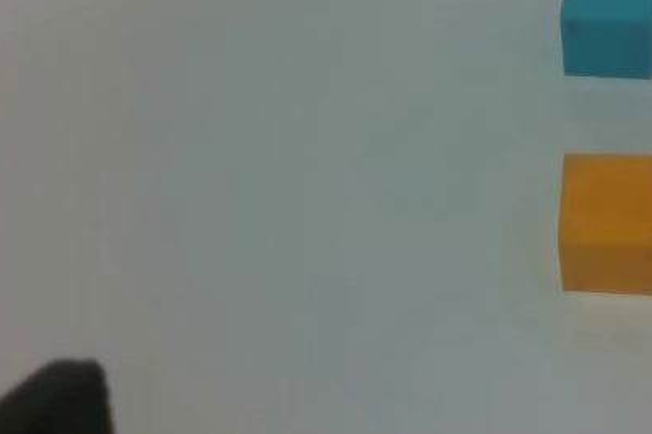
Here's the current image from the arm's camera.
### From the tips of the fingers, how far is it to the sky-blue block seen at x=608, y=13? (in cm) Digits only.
31.0

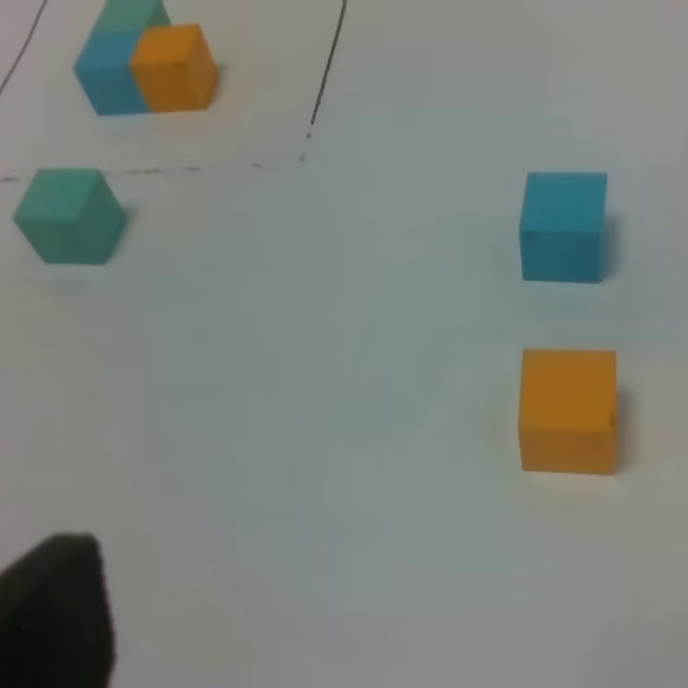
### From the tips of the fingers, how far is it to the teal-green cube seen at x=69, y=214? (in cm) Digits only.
40.1

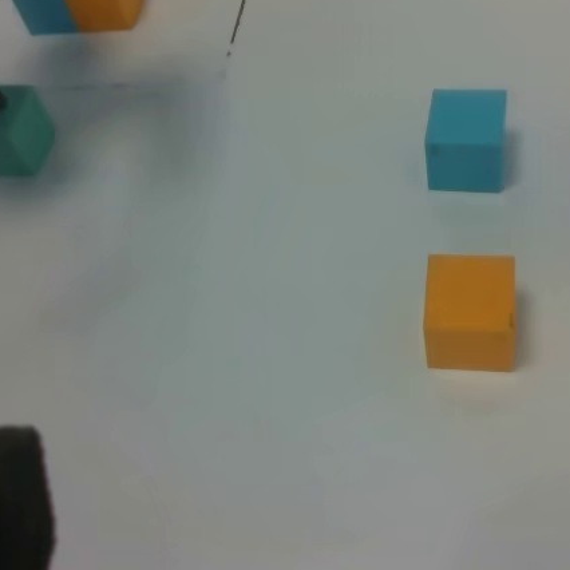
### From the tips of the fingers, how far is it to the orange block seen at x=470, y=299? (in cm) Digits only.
24.6

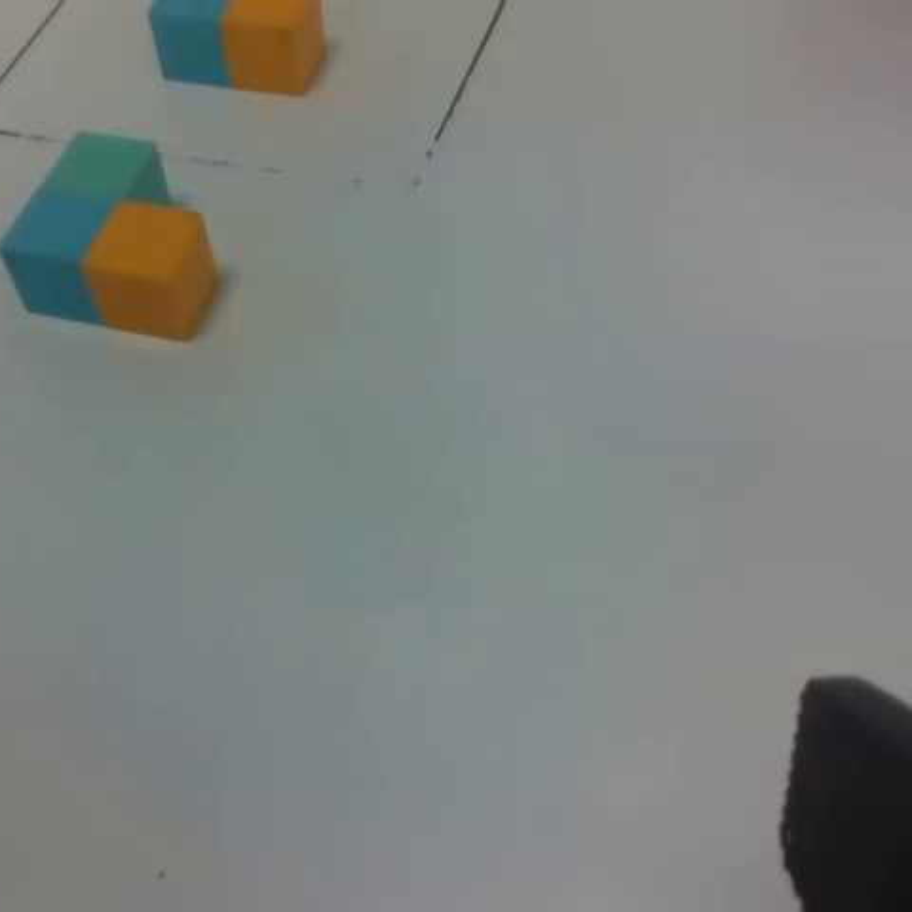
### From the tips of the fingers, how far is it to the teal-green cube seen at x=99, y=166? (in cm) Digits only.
41.3

